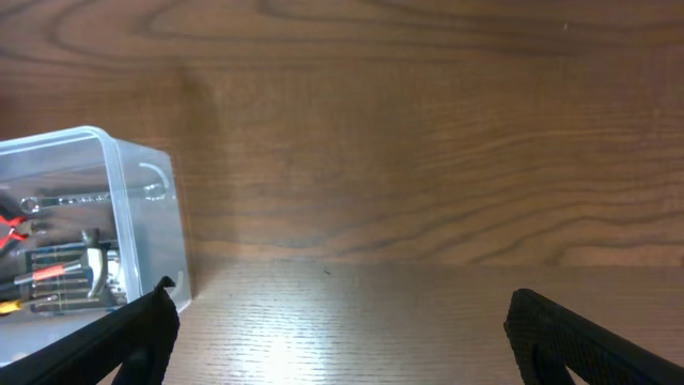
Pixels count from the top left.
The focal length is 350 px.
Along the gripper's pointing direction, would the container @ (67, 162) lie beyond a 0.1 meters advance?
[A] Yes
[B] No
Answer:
A
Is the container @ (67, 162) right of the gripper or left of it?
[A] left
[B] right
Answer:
A
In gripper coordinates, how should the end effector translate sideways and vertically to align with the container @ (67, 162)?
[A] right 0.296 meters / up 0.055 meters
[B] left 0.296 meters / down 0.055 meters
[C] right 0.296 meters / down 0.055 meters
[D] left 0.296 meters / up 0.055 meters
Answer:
B
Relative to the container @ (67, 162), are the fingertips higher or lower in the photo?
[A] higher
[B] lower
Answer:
B
